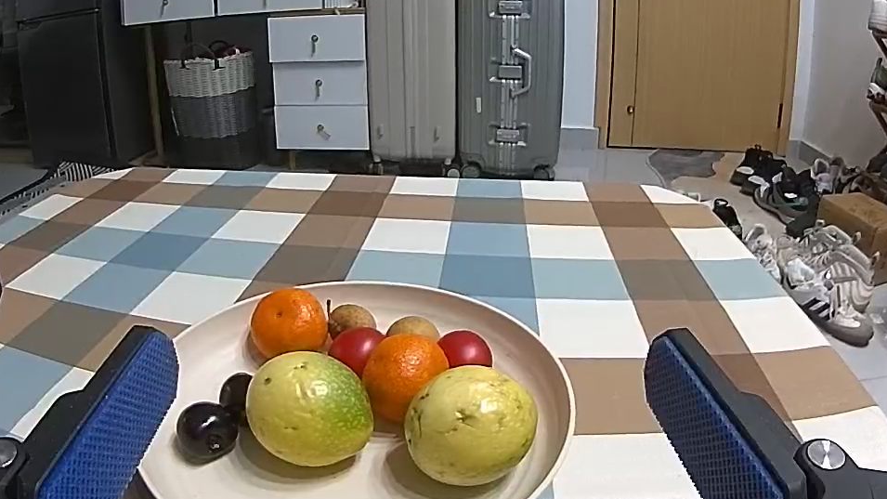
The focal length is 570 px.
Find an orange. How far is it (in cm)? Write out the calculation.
Location: (289, 321)
Edges: (249, 328), (326, 315)
Apparent span = √((326 − 249)² + (328 − 315)²) = 78 px
Physical span ≈ 4.1 cm
Depth = focal length × physical span / apparent span = 570 × 4.1 / 78 = 30.0 cm
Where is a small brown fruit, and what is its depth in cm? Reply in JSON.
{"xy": [345, 318], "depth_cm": 29.0}
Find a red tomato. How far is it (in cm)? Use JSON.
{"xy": [464, 347], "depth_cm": 26.0}
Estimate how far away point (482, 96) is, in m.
1.952
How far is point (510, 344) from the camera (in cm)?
27.6
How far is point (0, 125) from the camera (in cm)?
239.4
